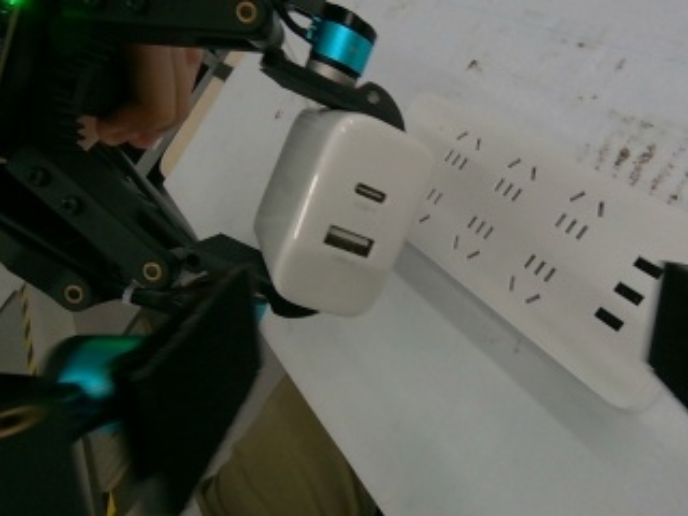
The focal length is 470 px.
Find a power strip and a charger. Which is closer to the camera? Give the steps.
Power strip: pixel (553, 241), depth: about 22.9 cm
Charger: pixel (349, 183), depth: about 10.5 cm
Comparison: 10.5 < 22.9
Closer to the camera: charger
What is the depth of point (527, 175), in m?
0.249
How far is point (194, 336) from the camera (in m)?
0.072
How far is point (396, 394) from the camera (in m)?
0.283
